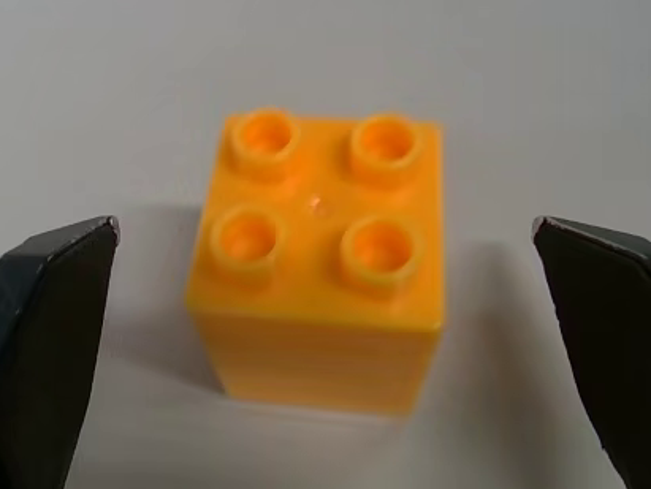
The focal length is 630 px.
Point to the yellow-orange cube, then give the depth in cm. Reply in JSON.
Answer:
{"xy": [320, 268], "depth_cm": 7.6}

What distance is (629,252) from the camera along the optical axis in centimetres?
8.1

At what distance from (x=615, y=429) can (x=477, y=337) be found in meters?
0.025

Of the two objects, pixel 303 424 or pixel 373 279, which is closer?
pixel 373 279

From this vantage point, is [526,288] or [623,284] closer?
[623,284]

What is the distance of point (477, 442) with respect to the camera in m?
0.096

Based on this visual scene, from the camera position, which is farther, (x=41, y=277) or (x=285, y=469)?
(x=285, y=469)

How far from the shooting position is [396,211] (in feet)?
0.273

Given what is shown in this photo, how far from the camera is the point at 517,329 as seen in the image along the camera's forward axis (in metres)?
0.103

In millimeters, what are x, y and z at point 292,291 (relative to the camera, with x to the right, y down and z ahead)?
(-4, 6, 75)

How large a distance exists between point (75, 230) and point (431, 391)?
0.197ft

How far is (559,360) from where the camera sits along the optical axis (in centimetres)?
10.1

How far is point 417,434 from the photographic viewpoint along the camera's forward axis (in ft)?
0.319

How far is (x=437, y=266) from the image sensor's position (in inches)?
2.91

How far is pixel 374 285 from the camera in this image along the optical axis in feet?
0.247

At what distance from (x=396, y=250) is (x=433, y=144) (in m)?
0.018

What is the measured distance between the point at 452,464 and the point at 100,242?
0.061 m

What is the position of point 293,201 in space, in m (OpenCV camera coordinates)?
(-0.004, -0.006, 0.081)
